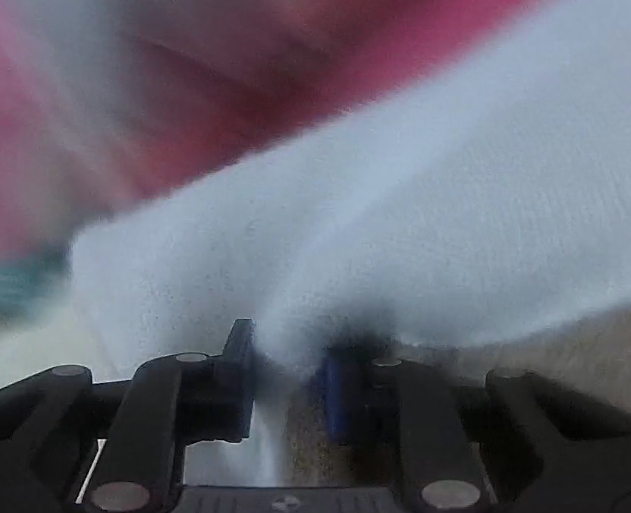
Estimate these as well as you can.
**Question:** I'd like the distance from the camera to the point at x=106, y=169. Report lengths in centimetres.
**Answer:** 37.8 cm.

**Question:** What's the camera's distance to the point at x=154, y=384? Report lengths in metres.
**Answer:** 0.086 m.

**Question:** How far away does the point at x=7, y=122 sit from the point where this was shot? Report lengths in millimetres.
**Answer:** 365 mm.

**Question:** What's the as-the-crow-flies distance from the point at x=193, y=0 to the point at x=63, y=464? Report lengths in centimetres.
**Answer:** 26.1 cm.

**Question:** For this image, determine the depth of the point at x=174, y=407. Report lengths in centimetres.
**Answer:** 8.0 cm.

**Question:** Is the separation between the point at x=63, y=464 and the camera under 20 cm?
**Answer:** Yes.

